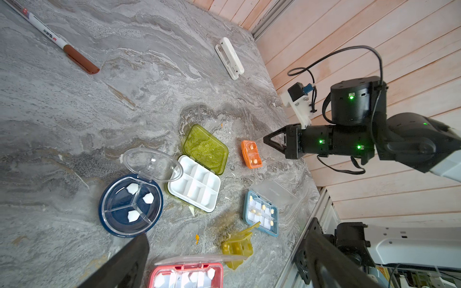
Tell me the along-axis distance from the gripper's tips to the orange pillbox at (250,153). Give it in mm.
293 millimeters.
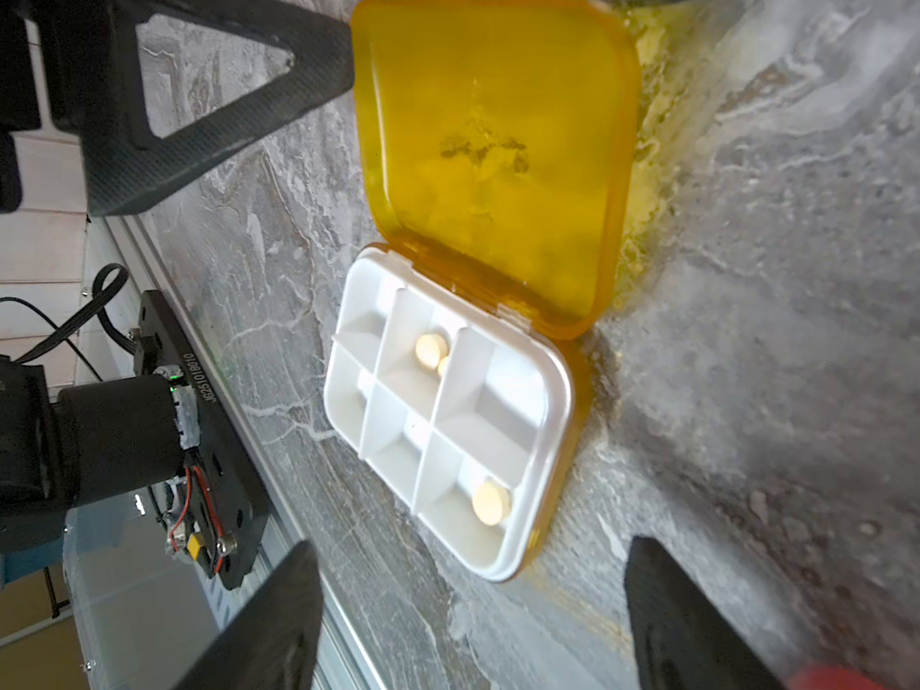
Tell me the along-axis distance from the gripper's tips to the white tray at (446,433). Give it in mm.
47 millimeters.
